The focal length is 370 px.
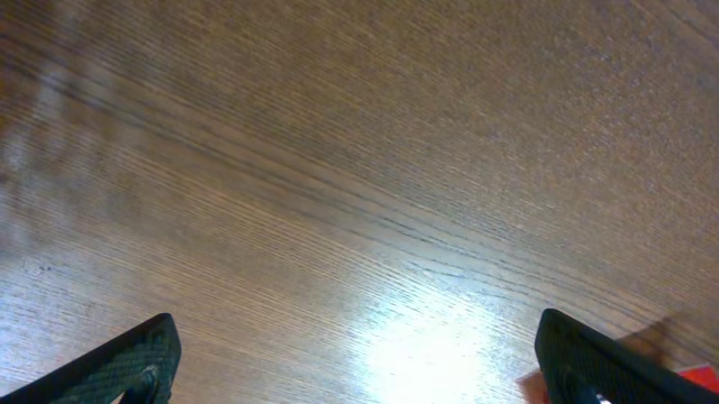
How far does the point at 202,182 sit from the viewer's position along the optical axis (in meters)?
0.187

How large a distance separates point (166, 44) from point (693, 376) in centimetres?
40.8

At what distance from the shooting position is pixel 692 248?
0.232 meters

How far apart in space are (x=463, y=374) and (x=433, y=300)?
0.069 meters

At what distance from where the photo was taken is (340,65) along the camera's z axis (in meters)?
0.174

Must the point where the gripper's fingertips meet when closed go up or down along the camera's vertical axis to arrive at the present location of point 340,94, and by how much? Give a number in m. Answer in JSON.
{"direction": "up", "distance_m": 0.087}

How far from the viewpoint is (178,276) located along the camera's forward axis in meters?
0.205

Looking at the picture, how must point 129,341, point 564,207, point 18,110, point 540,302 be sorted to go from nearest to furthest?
point 129,341 → point 18,110 → point 564,207 → point 540,302

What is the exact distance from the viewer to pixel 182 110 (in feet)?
0.571

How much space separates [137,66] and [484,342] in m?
0.255

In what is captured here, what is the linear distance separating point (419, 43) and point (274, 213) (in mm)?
113

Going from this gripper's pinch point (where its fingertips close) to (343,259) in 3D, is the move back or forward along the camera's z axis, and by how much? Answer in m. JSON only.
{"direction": "forward", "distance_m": 0.116}

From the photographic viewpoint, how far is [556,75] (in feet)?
0.607

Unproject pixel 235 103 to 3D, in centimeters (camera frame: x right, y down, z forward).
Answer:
(-6.1, -4.8, 17.5)

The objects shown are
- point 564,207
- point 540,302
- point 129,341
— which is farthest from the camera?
point 540,302

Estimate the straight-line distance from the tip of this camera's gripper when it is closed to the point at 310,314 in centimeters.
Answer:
13.5

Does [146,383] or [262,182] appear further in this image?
[262,182]

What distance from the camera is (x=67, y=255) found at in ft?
0.639

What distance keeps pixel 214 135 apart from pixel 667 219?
0.268 m

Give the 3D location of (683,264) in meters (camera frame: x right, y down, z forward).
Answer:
(0.211, 0.040, 0.235)

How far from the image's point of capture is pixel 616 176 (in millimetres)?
208

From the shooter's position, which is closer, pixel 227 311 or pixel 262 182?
pixel 262 182

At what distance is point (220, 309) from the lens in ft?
0.706

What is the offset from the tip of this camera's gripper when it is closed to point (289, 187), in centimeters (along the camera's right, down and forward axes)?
(-3.7, -4.2, 9.7)

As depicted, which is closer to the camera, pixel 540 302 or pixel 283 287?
pixel 283 287

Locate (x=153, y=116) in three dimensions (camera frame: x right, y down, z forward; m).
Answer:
(-0.100, -0.042, 0.174)

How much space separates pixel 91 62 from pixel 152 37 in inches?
1.19
